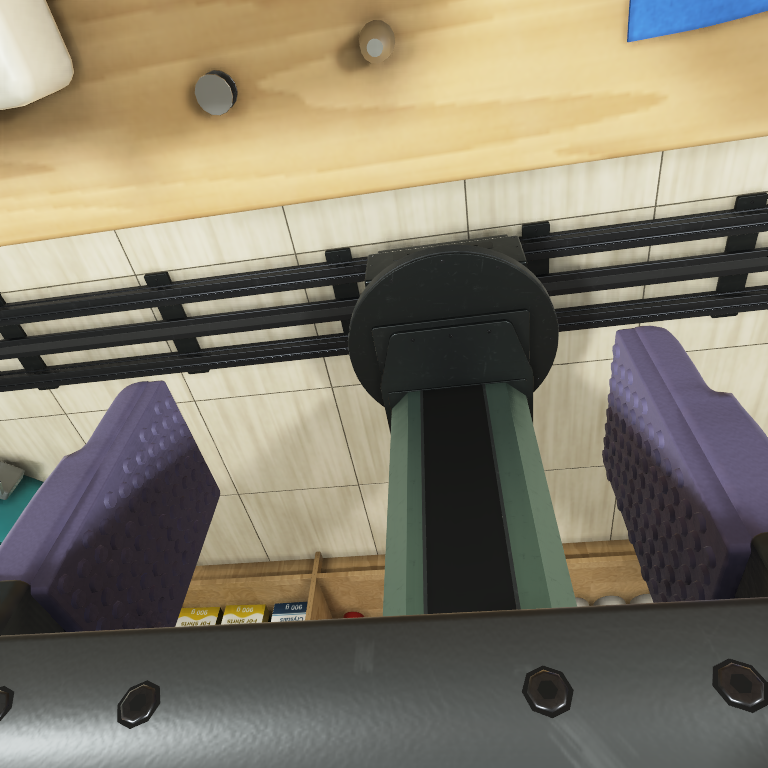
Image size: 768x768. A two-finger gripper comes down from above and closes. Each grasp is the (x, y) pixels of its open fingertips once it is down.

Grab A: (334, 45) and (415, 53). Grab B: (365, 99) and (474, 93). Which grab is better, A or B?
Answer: A

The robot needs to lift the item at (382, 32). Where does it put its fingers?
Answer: [[342, 25], [410, 57]]

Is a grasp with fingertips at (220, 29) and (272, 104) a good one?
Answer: No

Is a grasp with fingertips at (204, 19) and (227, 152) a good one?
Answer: Yes

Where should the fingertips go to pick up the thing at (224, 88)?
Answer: [[191, 54], [244, 125]]

